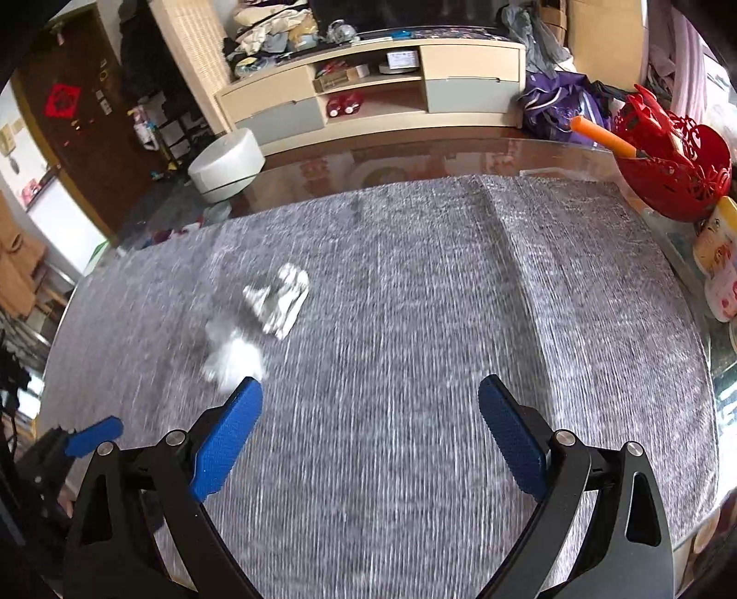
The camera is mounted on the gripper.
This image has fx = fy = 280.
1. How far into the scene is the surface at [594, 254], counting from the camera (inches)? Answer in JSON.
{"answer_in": 7.7}
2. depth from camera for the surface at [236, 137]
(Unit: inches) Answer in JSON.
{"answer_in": 40.7}
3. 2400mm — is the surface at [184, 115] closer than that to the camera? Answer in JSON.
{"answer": true}
